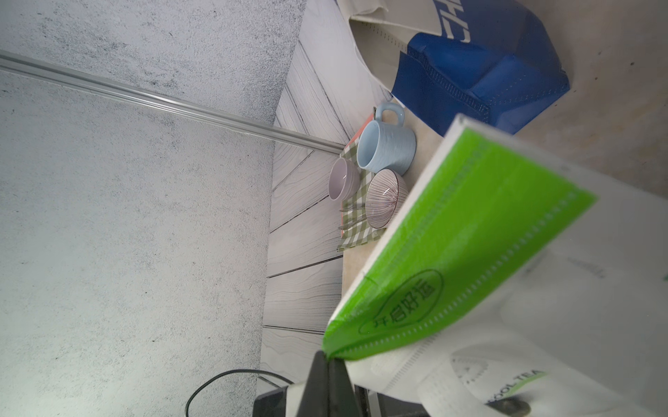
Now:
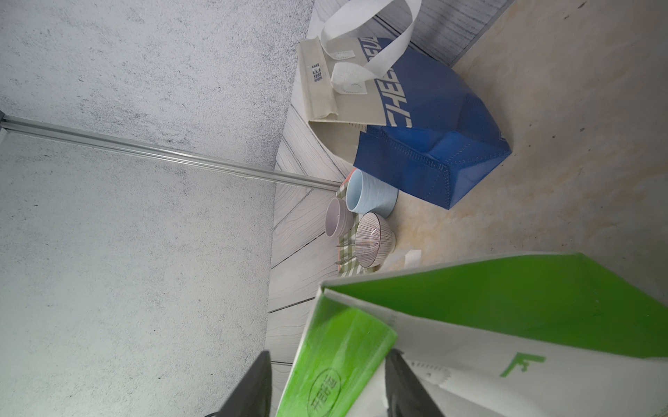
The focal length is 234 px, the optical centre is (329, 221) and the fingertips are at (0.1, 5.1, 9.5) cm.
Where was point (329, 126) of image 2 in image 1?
[368, 34]
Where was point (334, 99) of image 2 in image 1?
out of view
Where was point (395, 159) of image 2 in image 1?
[435, 92]
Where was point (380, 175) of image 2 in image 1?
[417, 108]
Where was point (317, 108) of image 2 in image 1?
[360, 4]
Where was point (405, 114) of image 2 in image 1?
[462, 25]
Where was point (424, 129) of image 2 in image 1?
[481, 49]
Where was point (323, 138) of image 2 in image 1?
[363, 49]
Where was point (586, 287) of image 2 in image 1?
out of view
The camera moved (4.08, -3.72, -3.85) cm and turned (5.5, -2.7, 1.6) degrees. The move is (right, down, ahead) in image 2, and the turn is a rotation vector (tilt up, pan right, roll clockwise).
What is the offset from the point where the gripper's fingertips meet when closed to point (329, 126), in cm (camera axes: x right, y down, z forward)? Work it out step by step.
In image 1: (368, 34)
Lens distortion: small
With the camera's turn undone = (368, 34) rotated by (-5.5, 2.7, -1.6) degrees = (372, 66)
Disparity in y = 66 - 126 = -60 px
Pixels from centre = 66 - 221 = -155 px
Depth = (focal length × move down - pixels from centre × move ahead) / disparity = (234 × (-3.72) - (-155) × (-3.85)) / (-60) = (-870.48 - 596.75) / (-60) = -1467.23 / (-60) = 24.5 cm
Right of the camera ≈ -0.1 cm
Down from the camera ≈ -9.3 cm
Offset = (right, down, depth) - fingertips = (-0.1, -9.3, 24.5) - (0.1, 5.1, 9.5) = (-0.2, -14.4, 15.0) cm
Between the fingers? no
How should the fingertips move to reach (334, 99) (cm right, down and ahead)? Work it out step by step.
In image 1: out of view, so can't triangulate
Estimated depth ≈ 24.5 cm
Right of the camera ≈ 0.5 cm
Down from the camera ≈ -12.0 cm
Offset = (right, down, depth) - fingertips = (0.5, -12.0, 24.5) - (0.1, 5.1, 9.5) = (0.4, -17.1, 15.0) cm
Between the fingers? no
